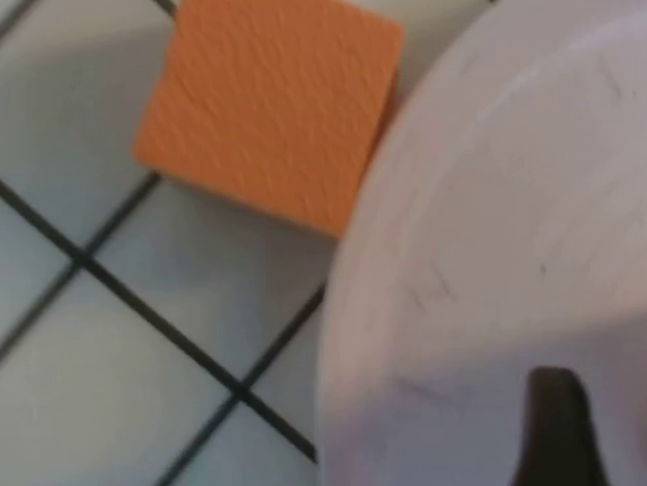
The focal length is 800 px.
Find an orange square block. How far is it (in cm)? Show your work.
Location: (267, 106)
Edge pixels: (168, 54), (378, 129)
Span in pixels = √((378 − 168)² + (129 − 54)²) = 223 px
Physical span ≈ 4.0 cm
Depth = focal length × physical span ÷ span in pixels = 800 × 4.0 ÷ 223 = 14.3 cm
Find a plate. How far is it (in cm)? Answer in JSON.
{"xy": [621, 152], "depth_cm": 19.4}
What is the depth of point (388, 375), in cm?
17.9
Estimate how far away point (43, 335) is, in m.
0.173
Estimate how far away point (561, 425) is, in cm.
9.5
